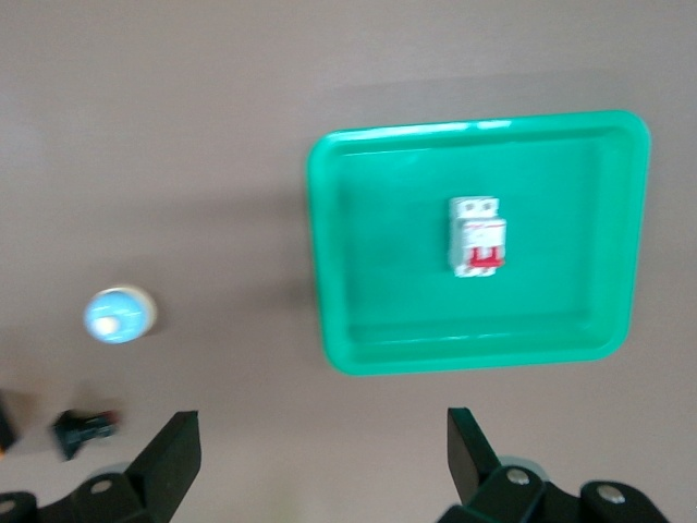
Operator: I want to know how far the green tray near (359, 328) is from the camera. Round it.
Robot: 49 cm
